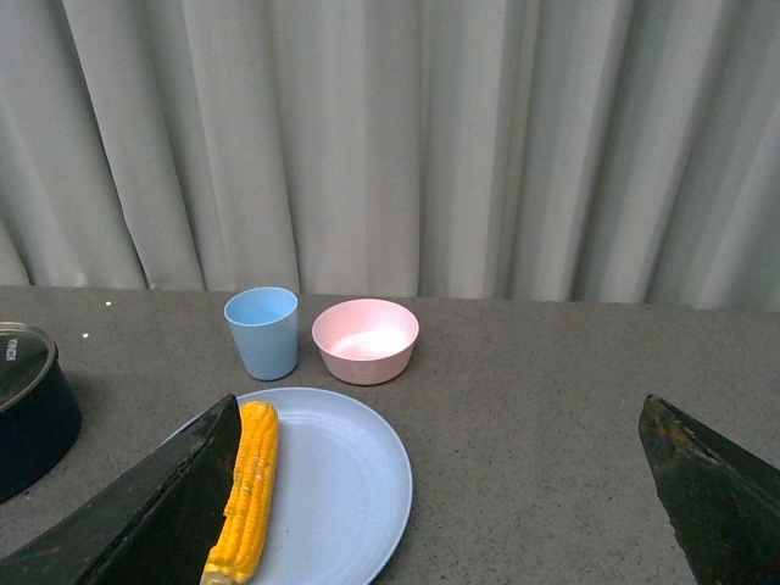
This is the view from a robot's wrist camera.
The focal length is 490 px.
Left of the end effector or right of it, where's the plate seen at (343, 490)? I'm going with left.
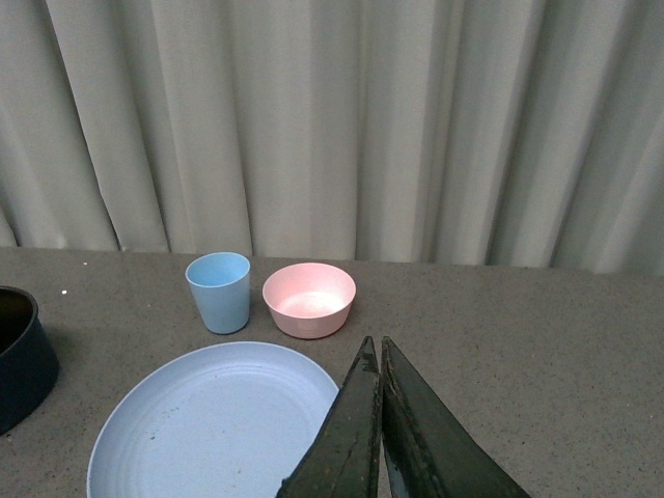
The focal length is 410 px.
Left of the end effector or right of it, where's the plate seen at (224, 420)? I'm going with left.
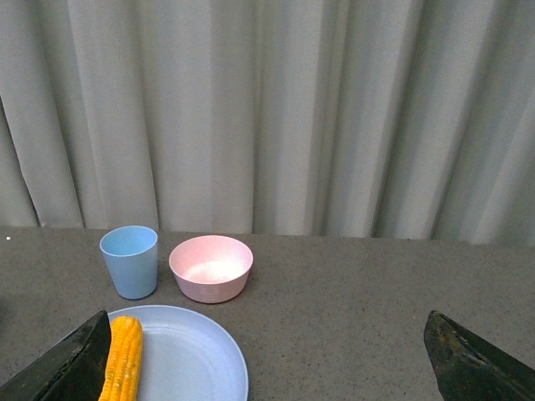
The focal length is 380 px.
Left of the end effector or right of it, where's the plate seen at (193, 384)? I'm going with left.
